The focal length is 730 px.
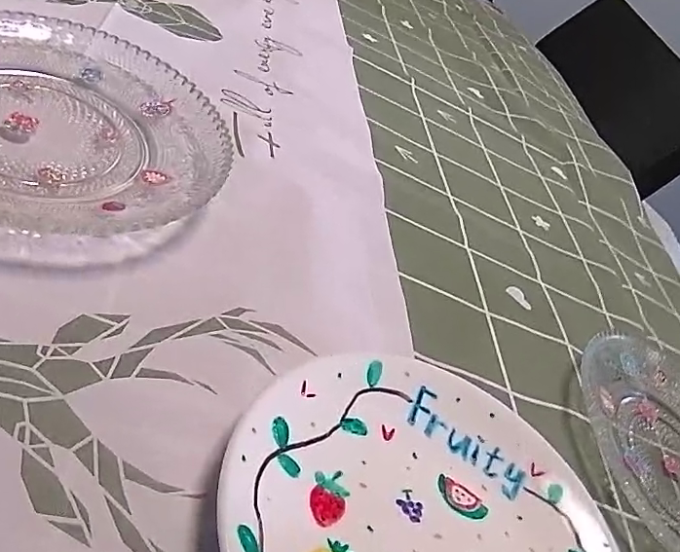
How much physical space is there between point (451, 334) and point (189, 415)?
0.445 feet

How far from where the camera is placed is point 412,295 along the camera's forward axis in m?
0.306

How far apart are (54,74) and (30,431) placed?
184 mm

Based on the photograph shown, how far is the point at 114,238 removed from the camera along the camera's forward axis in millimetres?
238

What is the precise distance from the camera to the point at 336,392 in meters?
0.216

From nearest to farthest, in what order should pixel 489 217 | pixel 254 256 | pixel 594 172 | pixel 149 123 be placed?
pixel 254 256, pixel 149 123, pixel 489 217, pixel 594 172

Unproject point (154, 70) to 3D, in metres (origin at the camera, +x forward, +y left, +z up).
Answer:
(0.315, 0.082, 0.096)

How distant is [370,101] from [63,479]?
33.8cm

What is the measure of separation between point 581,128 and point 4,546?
0.668m

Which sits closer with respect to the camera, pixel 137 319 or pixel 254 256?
pixel 137 319

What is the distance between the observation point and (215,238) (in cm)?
26.5

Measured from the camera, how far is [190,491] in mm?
180

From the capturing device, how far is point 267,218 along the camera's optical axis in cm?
29.1

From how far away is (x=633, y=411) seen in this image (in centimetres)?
33.7

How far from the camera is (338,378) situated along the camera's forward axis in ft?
0.719

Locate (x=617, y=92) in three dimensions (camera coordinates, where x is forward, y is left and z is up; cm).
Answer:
(78.0, -31.6, 22.2)

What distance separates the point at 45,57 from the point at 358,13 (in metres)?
0.365

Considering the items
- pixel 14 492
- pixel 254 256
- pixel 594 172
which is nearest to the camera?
pixel 14 492

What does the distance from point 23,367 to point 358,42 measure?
42.0 centimetres

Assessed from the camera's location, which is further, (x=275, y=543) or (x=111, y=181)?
(x=111, y=181)

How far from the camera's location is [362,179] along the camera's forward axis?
0.358 metres

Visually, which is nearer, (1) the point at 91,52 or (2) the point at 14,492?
(2) the point at 14,492

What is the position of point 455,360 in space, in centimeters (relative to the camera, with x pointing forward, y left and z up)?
(28.7, -4.6, -3.3)
